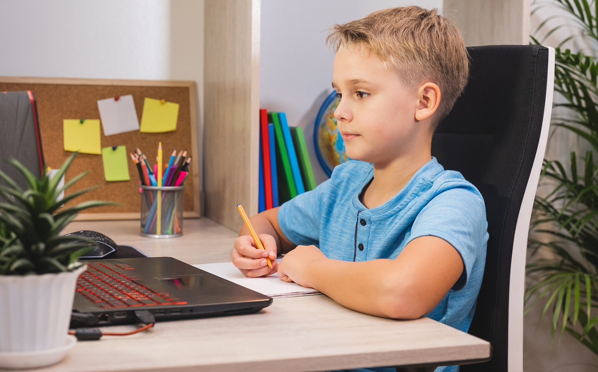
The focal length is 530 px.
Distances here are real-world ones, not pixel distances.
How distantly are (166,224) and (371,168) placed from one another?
0.51 metres

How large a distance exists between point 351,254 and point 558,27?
1.14 m

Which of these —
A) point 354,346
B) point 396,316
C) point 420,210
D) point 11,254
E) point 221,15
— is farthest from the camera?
point 221,15

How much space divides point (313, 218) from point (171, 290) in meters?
0.45

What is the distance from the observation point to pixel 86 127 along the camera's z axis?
146 centimetres

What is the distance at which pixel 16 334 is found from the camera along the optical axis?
41 centimetres

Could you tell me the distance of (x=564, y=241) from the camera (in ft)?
5.59

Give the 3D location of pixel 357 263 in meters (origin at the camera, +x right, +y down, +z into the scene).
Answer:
(0.07, 0.10, 0.67)

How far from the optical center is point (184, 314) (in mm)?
556

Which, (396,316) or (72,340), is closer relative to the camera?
(72,340)

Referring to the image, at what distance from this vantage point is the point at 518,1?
1281 mm

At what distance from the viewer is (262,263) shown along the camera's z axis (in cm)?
80

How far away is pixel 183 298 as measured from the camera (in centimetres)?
59

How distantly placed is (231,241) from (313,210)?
0.83 ft

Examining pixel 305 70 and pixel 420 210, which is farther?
pixel 305 70

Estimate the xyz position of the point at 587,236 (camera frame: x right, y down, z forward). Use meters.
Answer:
(0.89, 0.16, 1.64)

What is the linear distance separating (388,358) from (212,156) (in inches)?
44.3

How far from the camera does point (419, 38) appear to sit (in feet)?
2.82

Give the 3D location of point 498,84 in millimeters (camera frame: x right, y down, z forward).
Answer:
(337, -171, 896)

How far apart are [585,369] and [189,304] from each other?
1.66 m

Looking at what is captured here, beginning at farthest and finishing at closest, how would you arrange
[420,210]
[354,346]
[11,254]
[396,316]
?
[420,210] > [396,316] > [354,346] > [11,254]

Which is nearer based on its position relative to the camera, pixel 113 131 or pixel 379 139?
pixel 379 139

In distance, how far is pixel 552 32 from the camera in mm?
1665
